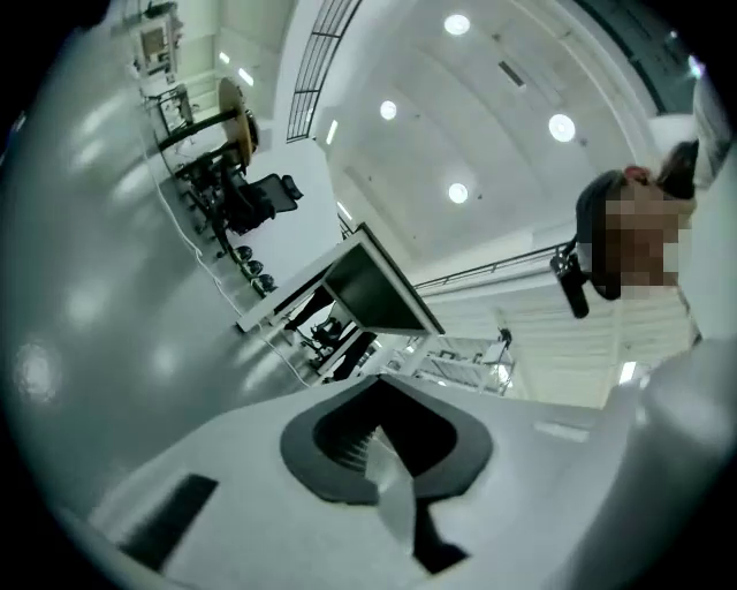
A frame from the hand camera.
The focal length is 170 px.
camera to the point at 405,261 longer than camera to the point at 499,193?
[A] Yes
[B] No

A

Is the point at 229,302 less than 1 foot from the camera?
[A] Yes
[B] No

B

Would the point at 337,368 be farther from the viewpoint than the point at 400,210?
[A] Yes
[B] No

B

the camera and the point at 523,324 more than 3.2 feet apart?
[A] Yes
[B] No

A

